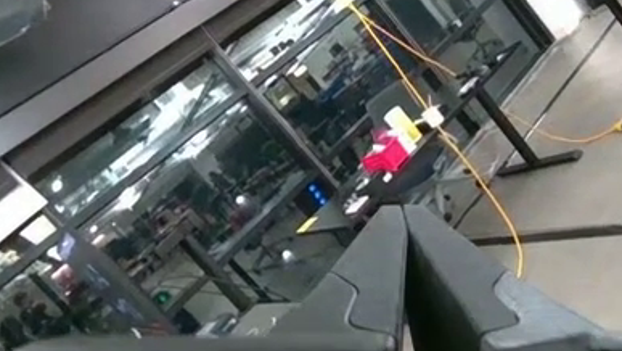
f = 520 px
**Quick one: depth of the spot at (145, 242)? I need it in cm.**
401cm

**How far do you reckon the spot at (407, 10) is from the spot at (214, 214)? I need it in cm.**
265cm

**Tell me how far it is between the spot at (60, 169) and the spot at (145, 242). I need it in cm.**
78cm

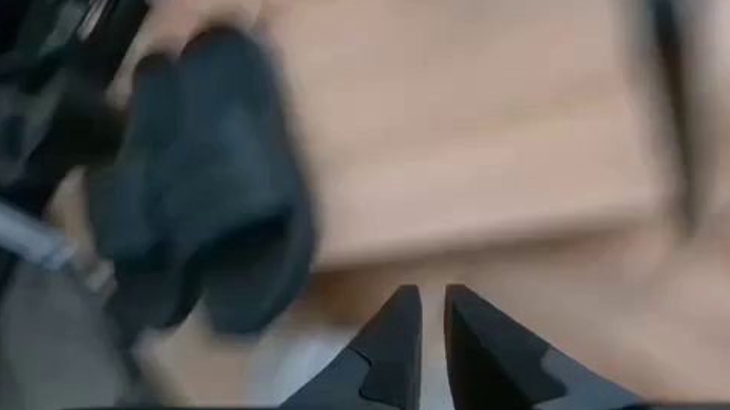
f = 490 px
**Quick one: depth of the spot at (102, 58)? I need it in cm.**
64cm

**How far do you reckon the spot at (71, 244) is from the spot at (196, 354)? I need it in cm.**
29cm

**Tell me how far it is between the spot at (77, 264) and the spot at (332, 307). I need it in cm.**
39cm

